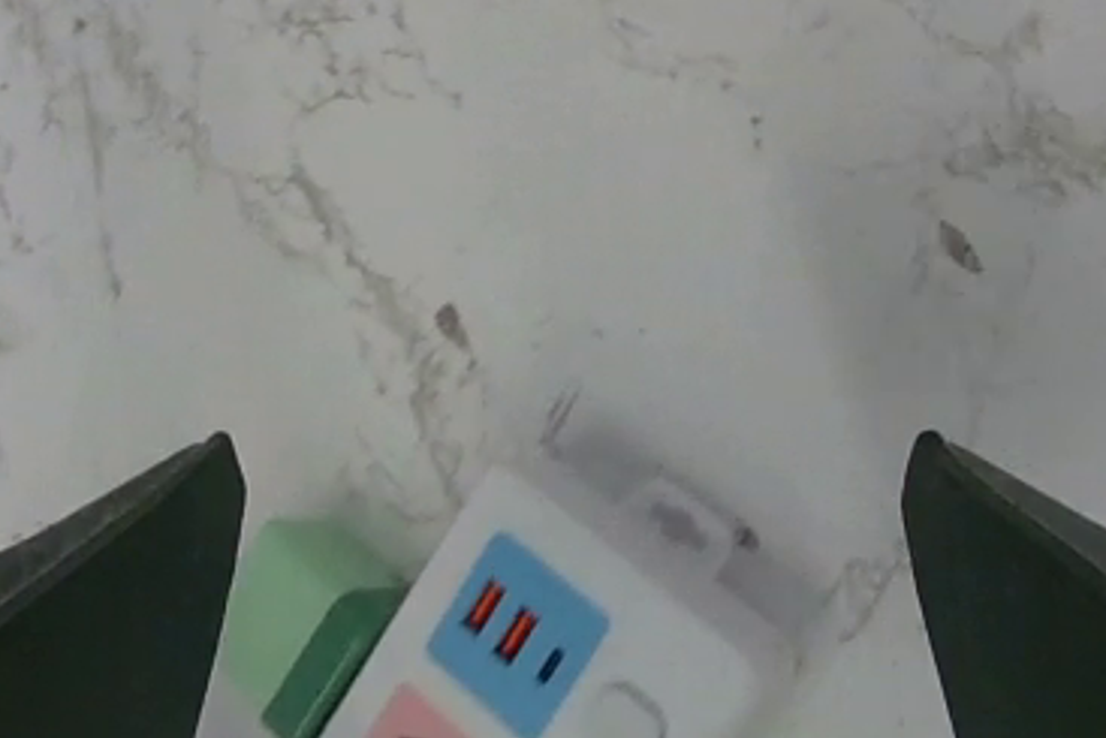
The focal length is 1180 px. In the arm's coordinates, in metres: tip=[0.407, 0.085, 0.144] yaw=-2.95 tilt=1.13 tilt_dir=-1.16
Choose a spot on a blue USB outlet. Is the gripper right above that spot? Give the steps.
Blue USB outlet: at (522, 637)
Spot straight below the gripper: (820, 511)
Offset right in the image ~ -0.058 m
Offset up in the image ~ -0.026 m
Image right, in the arm's axes = (cos(yaw), sin(yaw)) = (cos(-2.95), sin(-2.95)) = (-0.982, -0.190)
Image up, in the arm's axes = (-sin(yaw), cos(yaw)) = (0.190, -0.982)
Move = offset right * image right + offset up * image up = -0.058 * (-0.982, -0.190) + (-0.026) * (0.190, -0.982) = (0.052, 0.037) m
Target = tip + move = (0.407, 0.085) + (0.052, 0.037) = (0.459, 0.122) m
Length of the move = sqrt(0.052**2 + 0.037**2) = 0.064 m
Lined up (within 0.02 m)? 0.064 >= 0.02, so no
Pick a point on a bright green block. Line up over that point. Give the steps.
Bright green block: at (314, 622)
Spot straight below the gripper: (820, 511)
Offset right in the image ~ -0.117 m
Offset up in the image ~ -0.024 m
Image right, in the arm's axes = (cos(yaw), sin(yaw)) = (cos(-2.95), sin(-2.95)) = (-0.982, -0.190)
Image up, in the arm's axes = (-sin(yaw), cos(yaw)) = (0.190, -0.982)
Move = offset right * image right + offset up * image up = -0.117 * (-0.982, -0.190) + (-0.024) * (0.190, -0.982) = (0.110, 0.046) m
Target = tip + move = (0.407, 0.085) + (0.110, 0.046) = (0.517, 0.131) m
Length of the move = sqrt(0.110**2 + 0.046**2) = 0.119 m
Lined up to begin with (within 0.02 m)? 0.119 >= 0.02, so no
